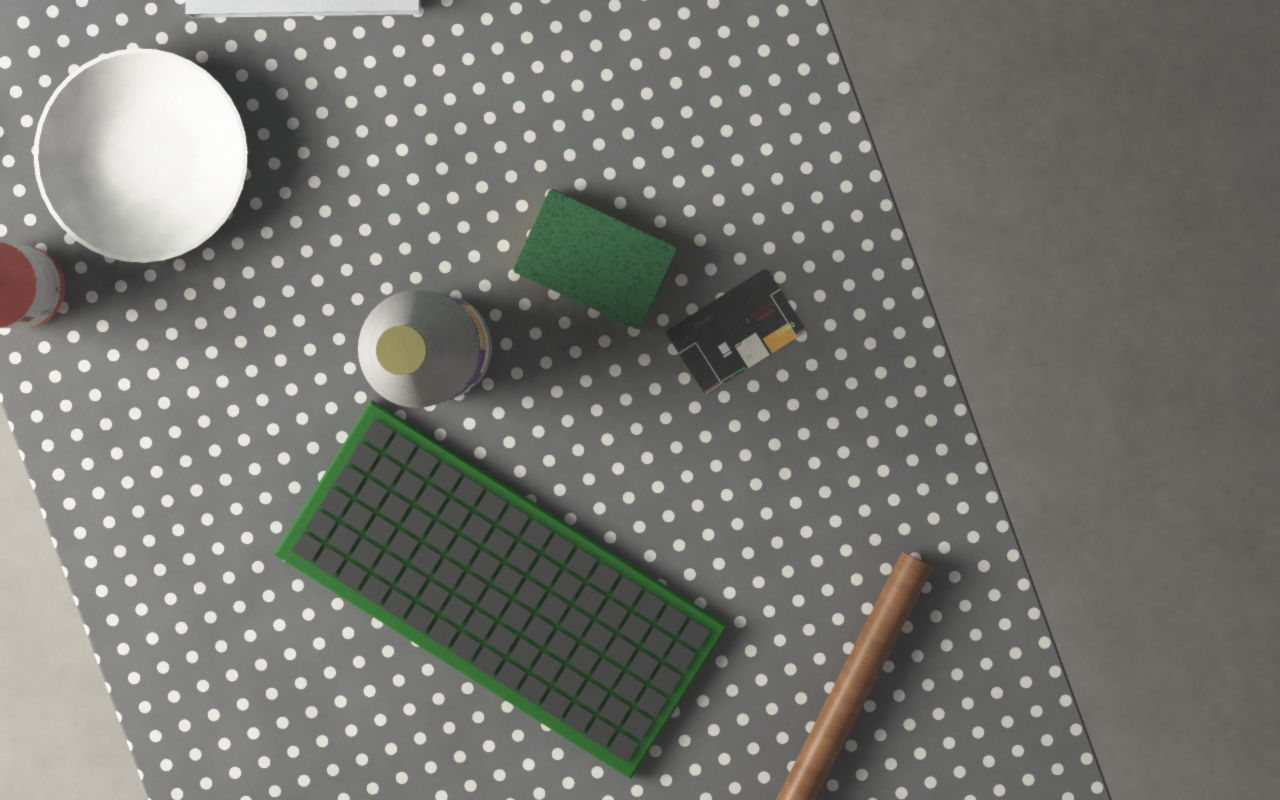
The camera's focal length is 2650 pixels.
Relative to the camera, the card @ (735, 331) sits at a depth of one hundred eighty-nine centimetres.
The card @ (735, 331) and the spot at pixel (1015, 365) sit about seventy-three centimetres from each other.
Of the two, the spot at pixel (1268, 767) and the bowl @ (140, 155), the farther is the spot at pixel (1268, 767).
The spot at pixel (206, 3) is at a depth of one hundred eighty-six centimetres.
The sponge @ (595, 259) sits one hundred eighty-seven centimetres from the camera.
The straight-line distance between the keyboard @ (501, 589) and the bowl @ (140, 155) is forty centimetres.
The keyboard @ (501, 589) is at a depth of one hundred eighty-eight centimetres.
The spot at pixel (340, 533) appears at a camera distance of one hundred eighty-eight centimetres.
